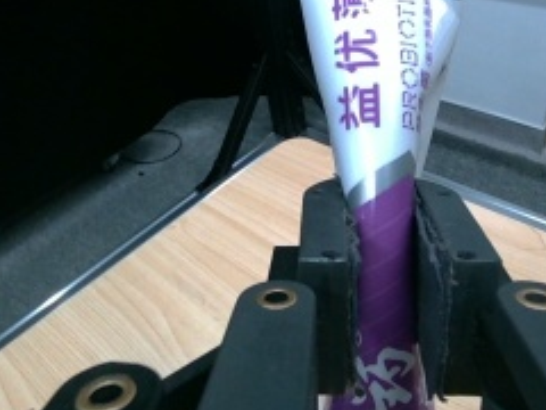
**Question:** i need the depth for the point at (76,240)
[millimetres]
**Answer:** 1393

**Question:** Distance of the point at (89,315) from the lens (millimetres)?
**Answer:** 408

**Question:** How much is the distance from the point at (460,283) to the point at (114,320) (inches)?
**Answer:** 14

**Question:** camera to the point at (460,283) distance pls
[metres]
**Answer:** 0.07

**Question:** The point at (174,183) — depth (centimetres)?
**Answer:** 151

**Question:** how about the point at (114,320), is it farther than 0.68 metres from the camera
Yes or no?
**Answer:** no

